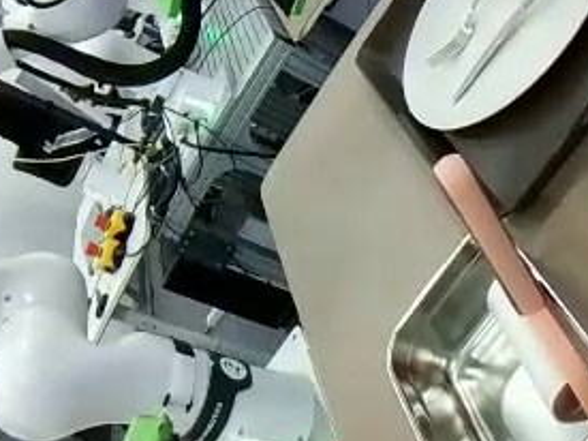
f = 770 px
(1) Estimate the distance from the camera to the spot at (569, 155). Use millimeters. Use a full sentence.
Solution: The camera is separated from the spot at (569, 155) by 522 mm.
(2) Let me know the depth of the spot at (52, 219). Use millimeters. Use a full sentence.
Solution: The camera sees the spot at (52, 219) at a depth of 4488 mm.
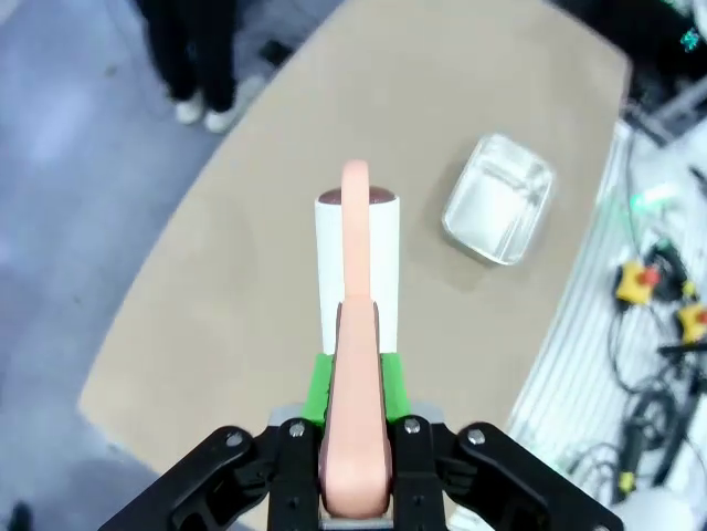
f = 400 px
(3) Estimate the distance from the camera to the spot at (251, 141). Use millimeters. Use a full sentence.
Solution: The camera is separated from the spot at (251, 141) by 593 mm.
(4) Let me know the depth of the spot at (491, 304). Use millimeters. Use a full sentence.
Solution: The camera sees the spot at (491, 304) at a depth of 577 mm.
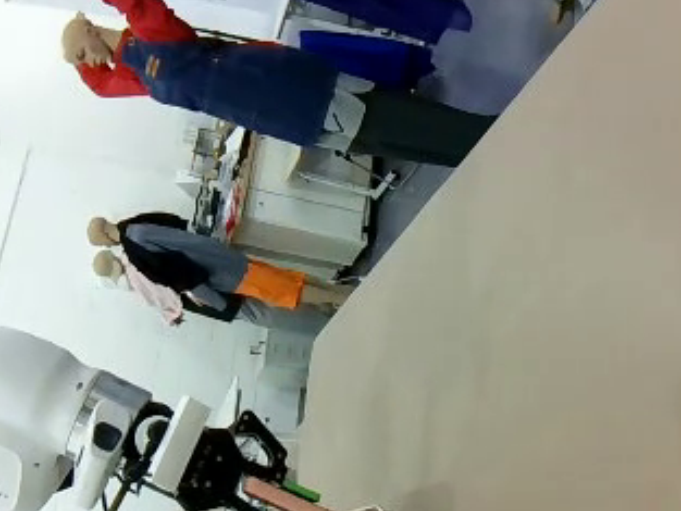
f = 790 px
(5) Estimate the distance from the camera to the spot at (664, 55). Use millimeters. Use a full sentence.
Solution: The camera is separated from the spot at (664, 55) by 465 mm.
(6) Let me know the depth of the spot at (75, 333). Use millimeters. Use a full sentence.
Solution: The camera sees the spot at (75, 333) at a depth of 4796 mm.
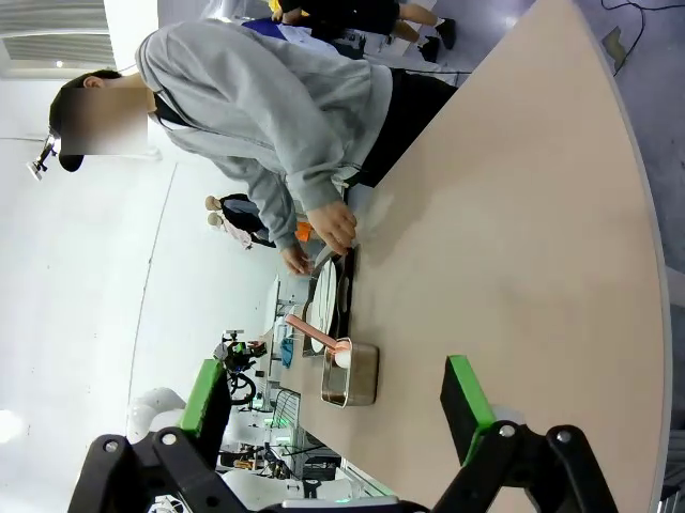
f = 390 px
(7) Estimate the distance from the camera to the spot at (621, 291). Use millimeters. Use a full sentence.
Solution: The camera is separated from the spot at (621, 291) by 242 mm.
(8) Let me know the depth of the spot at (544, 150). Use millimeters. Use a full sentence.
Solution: The camera sees the spot at (544, 150) at a depth of 350 mm.
